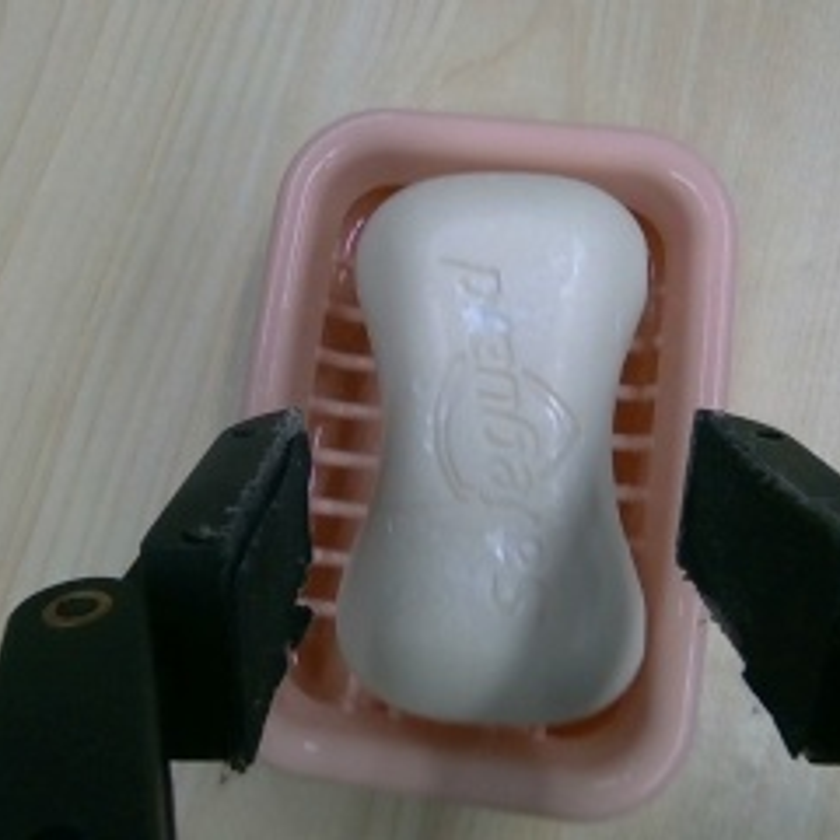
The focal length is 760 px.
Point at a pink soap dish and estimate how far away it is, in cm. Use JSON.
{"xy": [575, 771], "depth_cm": 12.6}
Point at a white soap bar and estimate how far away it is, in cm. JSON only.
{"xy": [488, 600], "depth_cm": 11.5}
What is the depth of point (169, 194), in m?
0.178
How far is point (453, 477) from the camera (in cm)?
11.8
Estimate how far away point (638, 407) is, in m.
0.141
